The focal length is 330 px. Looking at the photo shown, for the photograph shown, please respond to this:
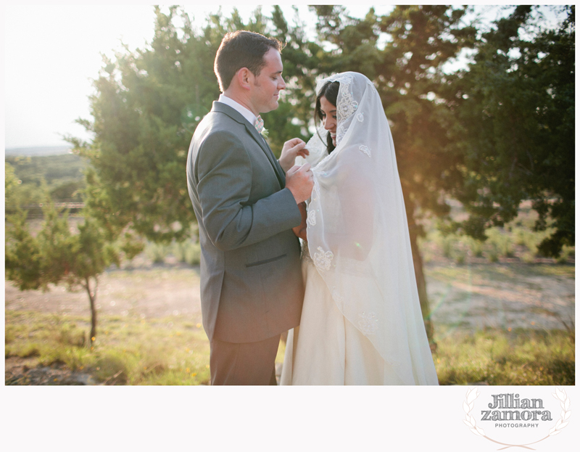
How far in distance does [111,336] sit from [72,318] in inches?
23.9

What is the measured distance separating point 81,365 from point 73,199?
78.8 inches

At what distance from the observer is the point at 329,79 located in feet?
6.13

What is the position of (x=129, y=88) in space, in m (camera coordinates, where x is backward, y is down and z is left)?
(-3.43, -1.41, 1.65)

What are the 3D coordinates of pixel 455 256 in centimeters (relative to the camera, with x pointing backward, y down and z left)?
(-915, 84, -455)

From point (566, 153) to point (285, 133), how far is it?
2.67 meters

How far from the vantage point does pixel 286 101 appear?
3.66 m

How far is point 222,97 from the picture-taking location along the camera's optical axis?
5.54ft

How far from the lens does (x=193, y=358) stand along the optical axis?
398cm

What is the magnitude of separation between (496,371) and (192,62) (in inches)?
172

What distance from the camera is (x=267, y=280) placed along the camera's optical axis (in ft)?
5.33

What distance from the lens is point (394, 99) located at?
3971 millimetres

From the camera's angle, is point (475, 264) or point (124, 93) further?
point (475, 264)

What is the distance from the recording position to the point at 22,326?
13.1 ft

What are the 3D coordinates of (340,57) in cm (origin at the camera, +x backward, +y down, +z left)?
(-363, -183, -55)

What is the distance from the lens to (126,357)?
3625 mm

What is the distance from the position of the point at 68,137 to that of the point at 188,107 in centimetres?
135

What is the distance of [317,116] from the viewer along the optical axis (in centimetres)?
215

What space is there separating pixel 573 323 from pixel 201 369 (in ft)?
14.5

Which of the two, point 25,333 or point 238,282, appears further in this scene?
point 25,333

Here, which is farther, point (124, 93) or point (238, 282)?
point (124, 93)

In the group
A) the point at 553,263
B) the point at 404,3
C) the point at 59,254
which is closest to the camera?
the point at 404,3

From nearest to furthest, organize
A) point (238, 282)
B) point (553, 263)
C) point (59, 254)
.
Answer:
point (238, 282)
point (59, 254)
point (553, 263)
